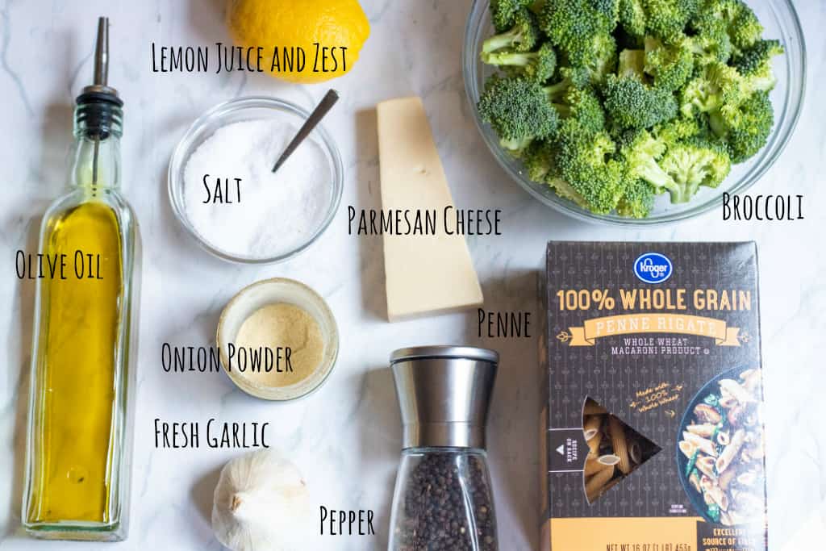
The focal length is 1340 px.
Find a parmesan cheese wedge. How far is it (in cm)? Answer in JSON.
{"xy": [415, 192], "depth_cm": 79.1}
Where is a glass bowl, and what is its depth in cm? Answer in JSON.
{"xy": [240, 114], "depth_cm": 80.3}
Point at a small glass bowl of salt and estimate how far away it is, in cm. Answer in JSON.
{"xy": [249, 184], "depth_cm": 78.0}
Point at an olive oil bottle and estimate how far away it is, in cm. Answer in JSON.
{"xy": [84, 340], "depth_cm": 75.7}
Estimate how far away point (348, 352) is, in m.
0.79
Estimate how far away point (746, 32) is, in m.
0.73
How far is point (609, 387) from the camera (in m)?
0.72
